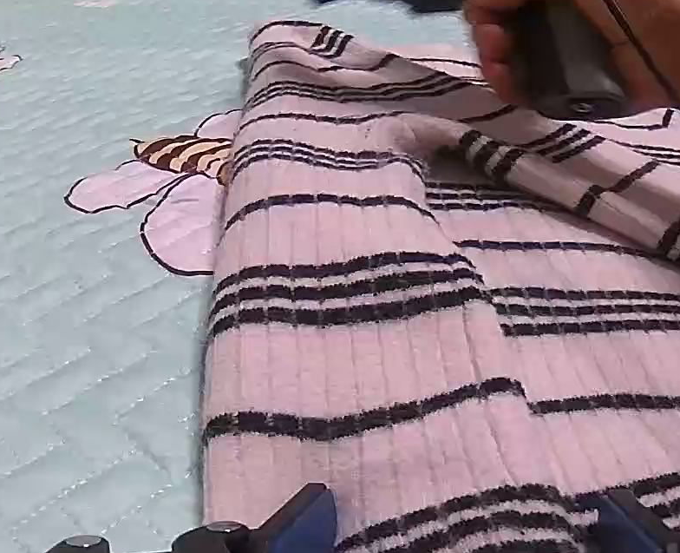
Of point column 405, row 122 and point column 304, row 523, the more remote from the camera is point column 405, row 122.
The camera sees point column 307, row 111 at a depth of 307mm.
From the lens, point column 159, row 205 is about 274mm away.
The depth at point column 327, row 546 is 128mm.
From the lens, point column 541, row 464 is about 147mm away.
From where the picture was taken, point column 600, row 391 is about 183mm away.
The 3D distance between point column 327, row 546 and point column 541, row 464 comes to 57mm.
Point column 600, row 391 lies at a distance from point column 159, row 205 of about 195mm.
